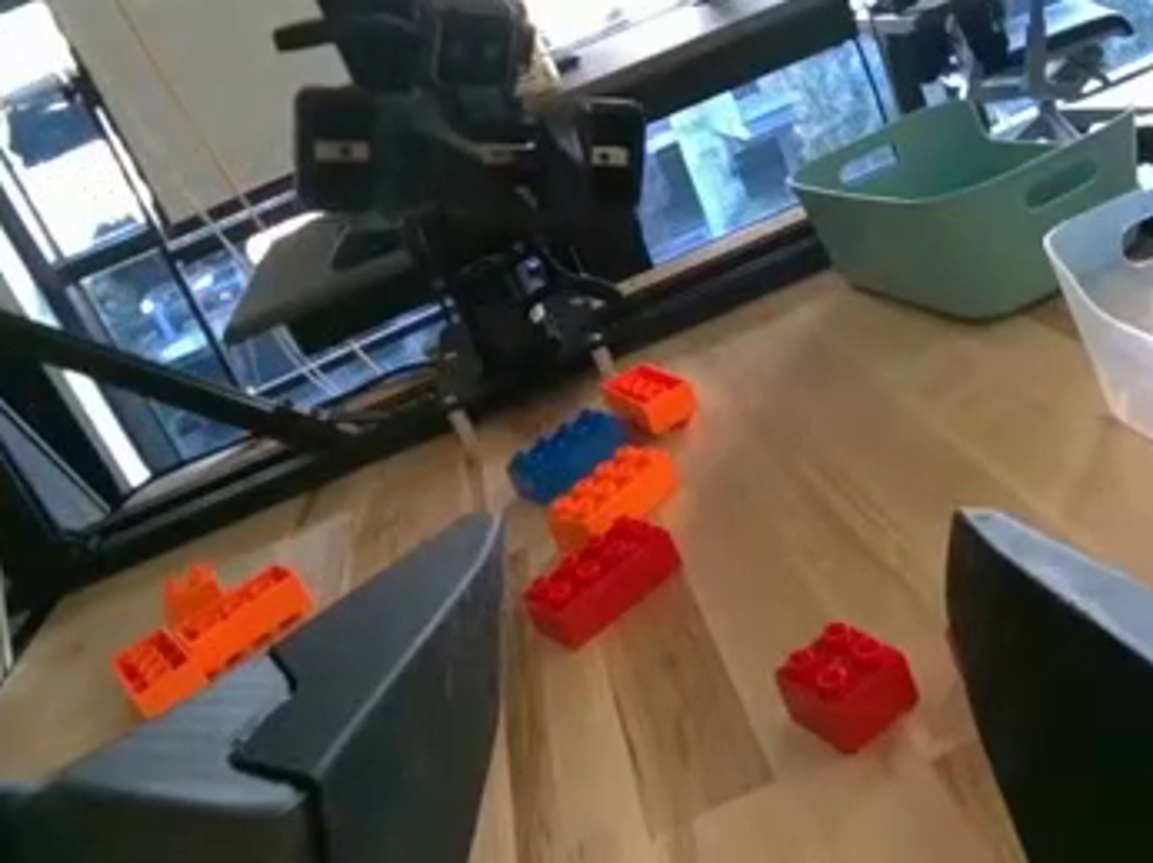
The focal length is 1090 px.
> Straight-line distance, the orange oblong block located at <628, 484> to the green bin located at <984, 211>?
Straight line: 22.6 cm.
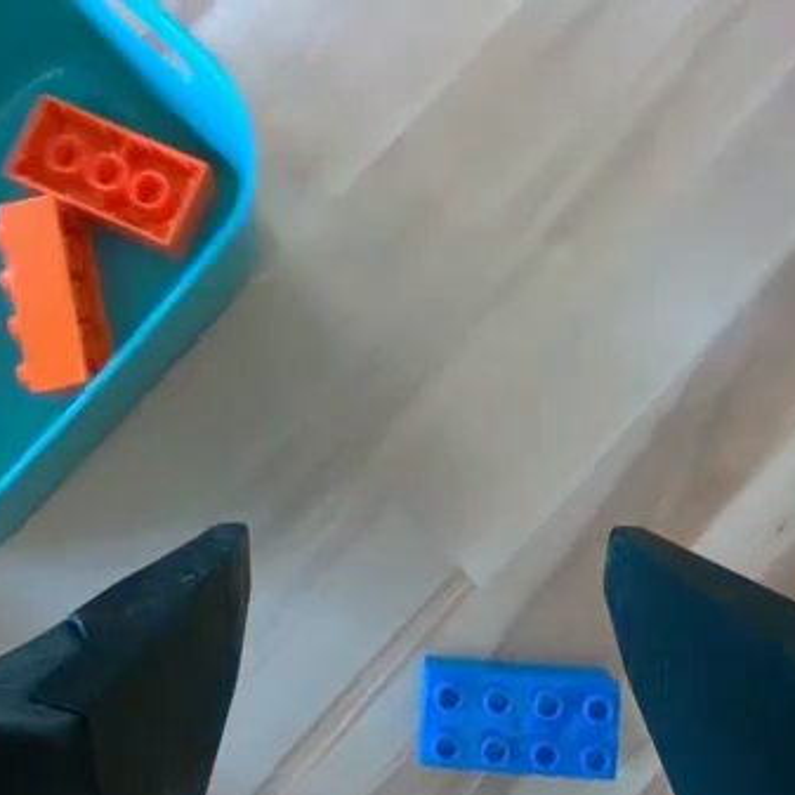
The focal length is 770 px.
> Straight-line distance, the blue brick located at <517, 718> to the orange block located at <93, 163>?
Straight line: 24.2 cm.
